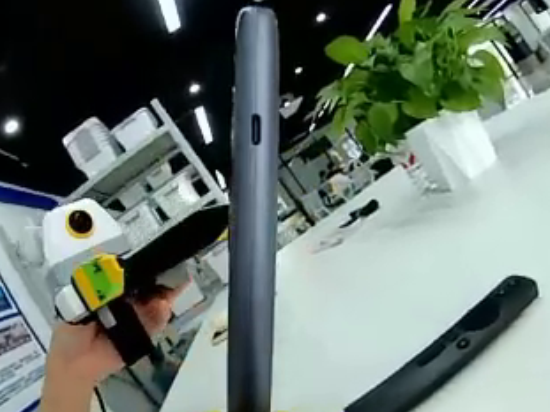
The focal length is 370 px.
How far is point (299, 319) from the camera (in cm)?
53.1
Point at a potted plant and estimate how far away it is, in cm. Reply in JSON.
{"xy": [428, 82], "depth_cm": 44.3}
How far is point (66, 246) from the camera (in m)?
0.285
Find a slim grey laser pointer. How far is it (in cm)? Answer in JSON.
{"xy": [253, 206], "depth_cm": 9.9}
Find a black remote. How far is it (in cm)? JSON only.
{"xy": [444, 356], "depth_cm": 19.5}
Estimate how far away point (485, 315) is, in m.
0.196
